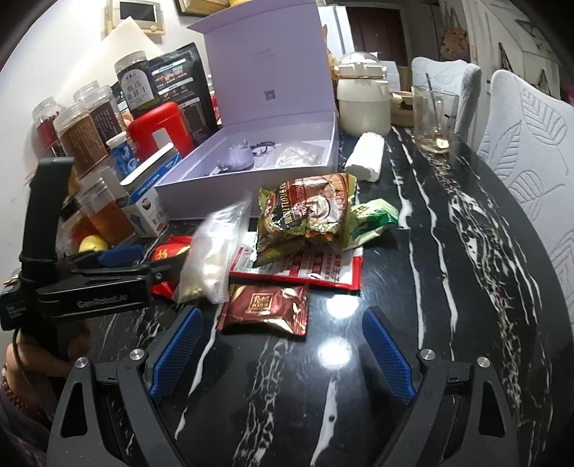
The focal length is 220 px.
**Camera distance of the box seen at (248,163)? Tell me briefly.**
0.327 m or so.

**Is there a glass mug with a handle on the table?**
Yes, a clear glass mug stands towards the back of the table.

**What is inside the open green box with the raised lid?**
The open box with the raised lid is purple, not green, and it holds what look like clear and purple plastic-wrapped items.

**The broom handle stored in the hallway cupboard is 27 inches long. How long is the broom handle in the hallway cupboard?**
27 inches

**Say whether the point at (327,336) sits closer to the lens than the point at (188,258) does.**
Yep.

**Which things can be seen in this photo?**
Black gripper fingers, shiny wrapped packets, an open box, jars, a glass mug, chairs and a dark table

